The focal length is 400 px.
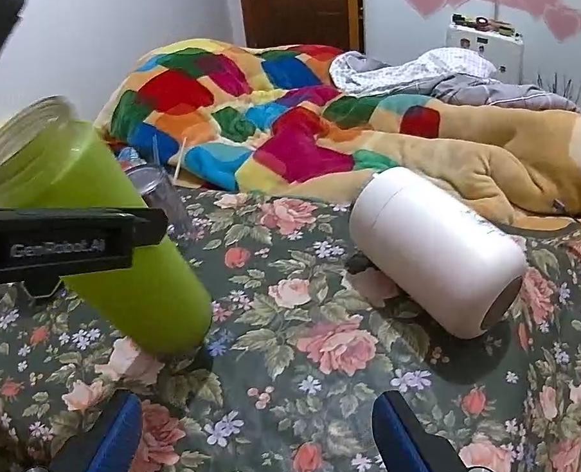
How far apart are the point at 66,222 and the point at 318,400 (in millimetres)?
211

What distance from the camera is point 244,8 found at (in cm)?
262.1

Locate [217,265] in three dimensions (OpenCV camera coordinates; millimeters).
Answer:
(-68, 28, 369)

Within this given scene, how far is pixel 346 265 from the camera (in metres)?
0.356

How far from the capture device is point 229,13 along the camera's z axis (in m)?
2.654

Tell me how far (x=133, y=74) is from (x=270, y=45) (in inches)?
83.10

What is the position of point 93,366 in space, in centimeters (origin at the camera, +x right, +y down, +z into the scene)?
(-16.4, 10.5, 28.9)

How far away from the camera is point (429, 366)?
270mm

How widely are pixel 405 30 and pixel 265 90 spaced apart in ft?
4.391

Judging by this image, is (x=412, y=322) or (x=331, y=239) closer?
(x=412, y=322)

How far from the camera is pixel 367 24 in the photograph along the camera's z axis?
6.327ft

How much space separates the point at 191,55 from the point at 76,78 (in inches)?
34.88

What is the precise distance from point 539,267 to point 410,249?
0.670ft

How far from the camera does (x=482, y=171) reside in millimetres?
594

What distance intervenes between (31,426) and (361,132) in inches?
28.24

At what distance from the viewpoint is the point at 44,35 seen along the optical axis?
48.96 inches

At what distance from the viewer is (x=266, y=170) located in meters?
0.645

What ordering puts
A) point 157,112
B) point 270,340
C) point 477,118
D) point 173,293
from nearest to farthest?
point 173,293 → point 270,340 → point 477,118 → point 157,112

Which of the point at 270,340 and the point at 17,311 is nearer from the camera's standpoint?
the point at 270,340

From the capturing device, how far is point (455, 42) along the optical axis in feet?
5.080

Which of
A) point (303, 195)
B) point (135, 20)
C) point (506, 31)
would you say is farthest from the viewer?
point (135, 20)

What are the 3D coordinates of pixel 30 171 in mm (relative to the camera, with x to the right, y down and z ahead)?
(-105, -31, 137)

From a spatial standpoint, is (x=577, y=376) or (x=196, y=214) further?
(x=196, y=214)
